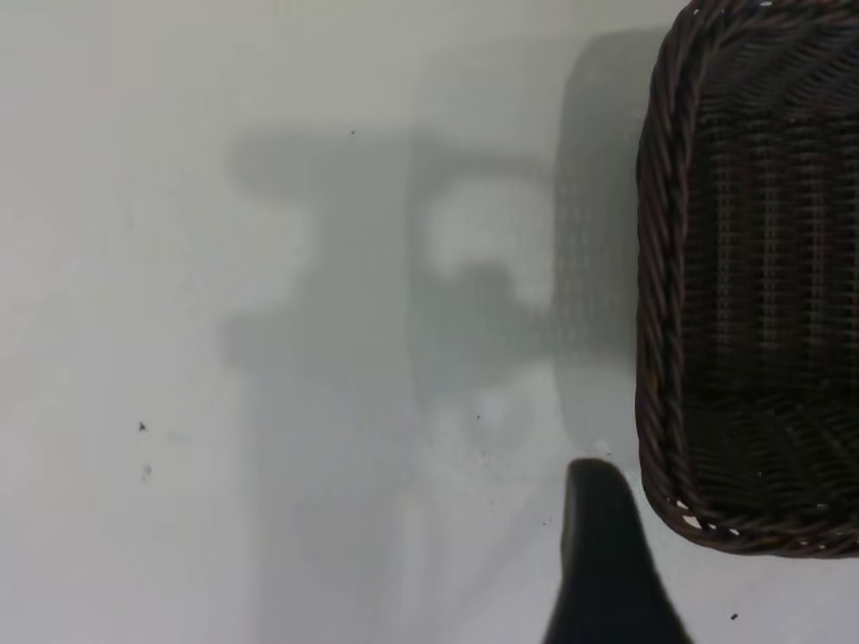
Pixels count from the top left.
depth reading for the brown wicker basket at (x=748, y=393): 0.383m.
